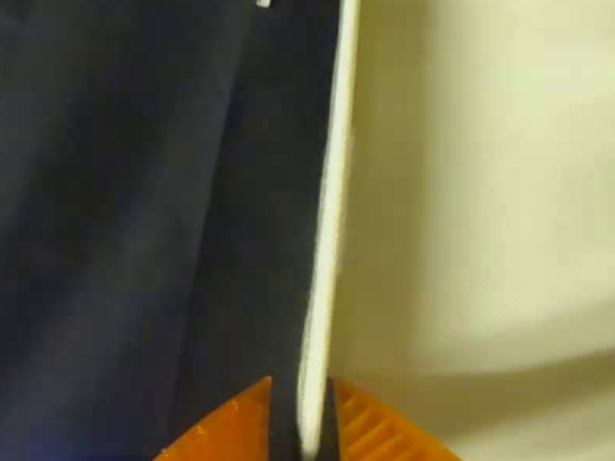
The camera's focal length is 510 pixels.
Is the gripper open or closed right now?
Closed or nearly closed

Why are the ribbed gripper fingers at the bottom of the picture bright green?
The ribbed gripper fingers aren't green; they are orange.

Am I right that the spot at pixel (71,428) is closer to the camera than the spot at pixel (571,283), or not?
no

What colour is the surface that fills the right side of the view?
Pale yellow or cream

